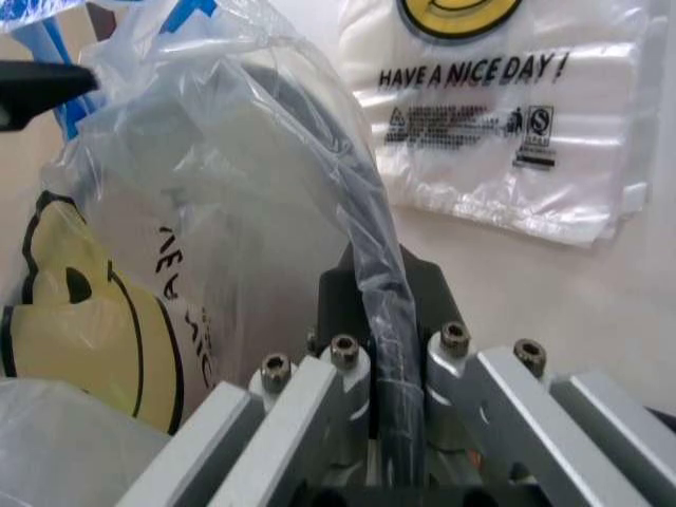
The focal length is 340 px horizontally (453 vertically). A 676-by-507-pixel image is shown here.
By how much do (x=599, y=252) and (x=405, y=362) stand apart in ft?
1.240

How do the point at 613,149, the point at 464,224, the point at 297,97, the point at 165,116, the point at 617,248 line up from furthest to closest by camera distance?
the point at 464,224 > the point at 617,248 > the point at 613,149 > the point at 165,116 > the point at 297,97

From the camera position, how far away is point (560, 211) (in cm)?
32.6

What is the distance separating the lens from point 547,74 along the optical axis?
0.315m

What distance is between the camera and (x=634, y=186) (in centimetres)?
32.0

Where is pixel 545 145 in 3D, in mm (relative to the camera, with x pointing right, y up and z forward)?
(204, 79, 331)

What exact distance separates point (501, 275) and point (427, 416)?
1.290ft

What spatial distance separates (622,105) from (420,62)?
189 millimetres

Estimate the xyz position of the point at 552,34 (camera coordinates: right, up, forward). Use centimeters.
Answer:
(19.4, 14.7, 30.4)

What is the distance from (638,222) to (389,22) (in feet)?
0.985

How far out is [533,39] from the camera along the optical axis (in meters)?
0.318

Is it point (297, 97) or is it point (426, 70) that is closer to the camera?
point (297, 97)

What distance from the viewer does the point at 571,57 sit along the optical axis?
0.296 metres

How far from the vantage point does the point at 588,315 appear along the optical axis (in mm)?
389

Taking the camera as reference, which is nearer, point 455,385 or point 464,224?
point 455,385

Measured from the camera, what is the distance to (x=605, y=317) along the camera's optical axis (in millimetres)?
379

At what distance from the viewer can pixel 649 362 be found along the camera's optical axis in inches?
14.48

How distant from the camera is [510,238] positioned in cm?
41.8

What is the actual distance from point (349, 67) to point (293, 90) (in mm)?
352

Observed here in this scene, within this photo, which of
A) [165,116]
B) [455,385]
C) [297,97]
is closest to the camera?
[455,385]

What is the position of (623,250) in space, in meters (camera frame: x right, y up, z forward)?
(0.297, 0.003, 0.350)

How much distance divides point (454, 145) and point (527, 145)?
3.05 inches
